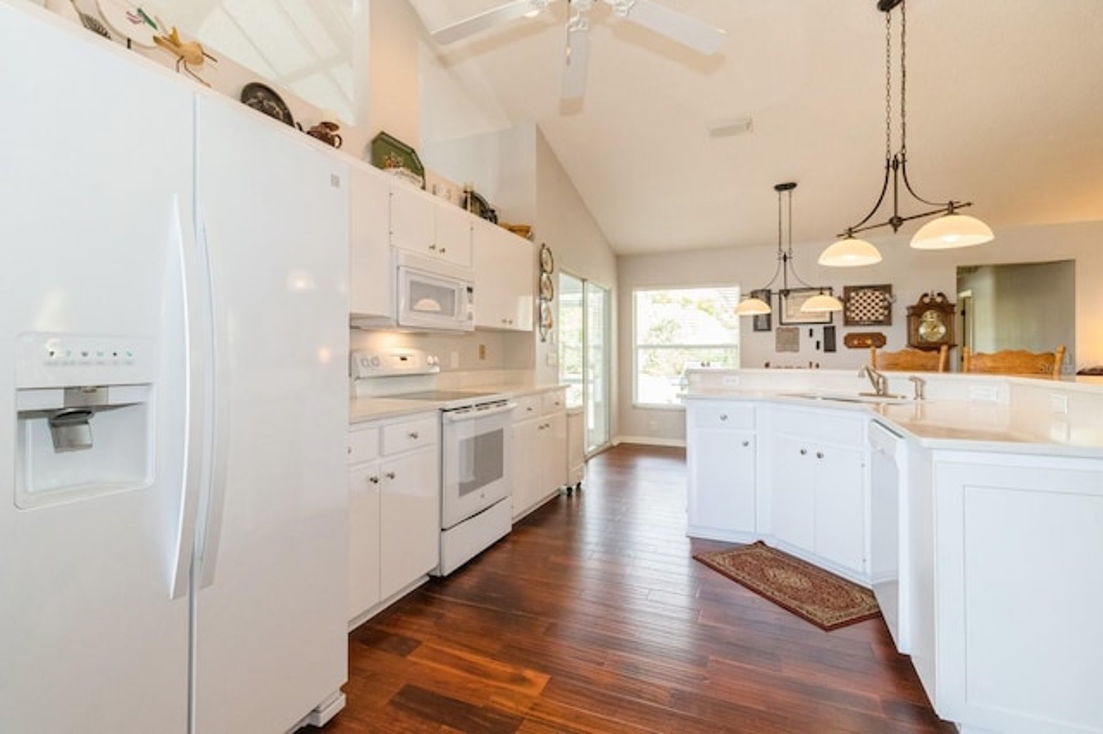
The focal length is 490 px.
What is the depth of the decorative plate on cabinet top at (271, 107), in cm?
232.8
